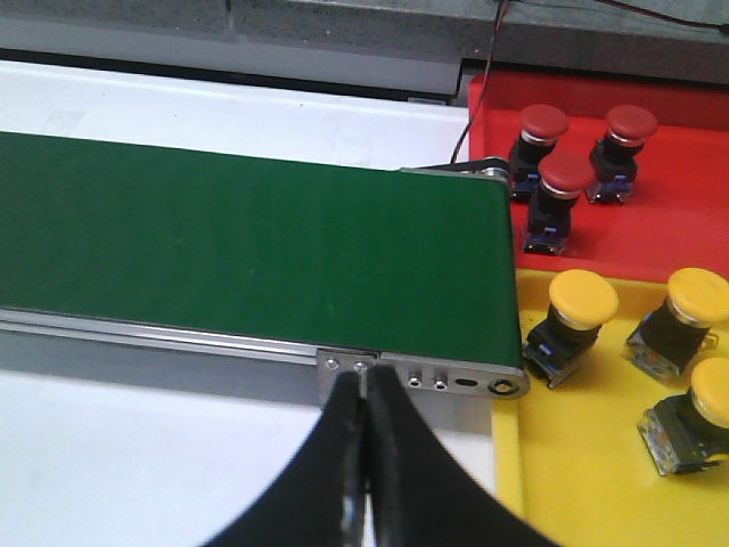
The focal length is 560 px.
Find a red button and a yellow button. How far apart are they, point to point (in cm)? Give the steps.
Red button: pixel (542, 120), depth ≈ 42.6 cm
Yellow button: pixel (581, 295), depth ≈ 31.5 cm
Difference across the image ≈ 12.6 cm
Depth difference = 42.6 − 31.5 = 11.1 cm
Straight-line distance = √(difference across the image² + depth difference²) = √(12.6² + 11.1²) = 16.8 cm
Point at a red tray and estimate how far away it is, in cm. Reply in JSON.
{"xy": [672, 225], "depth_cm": 46.1}
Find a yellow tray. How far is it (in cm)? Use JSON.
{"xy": [575, 470], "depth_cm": 32.8}
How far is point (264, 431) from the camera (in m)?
0.34
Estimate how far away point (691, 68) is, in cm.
49.9
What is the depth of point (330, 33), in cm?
52.1
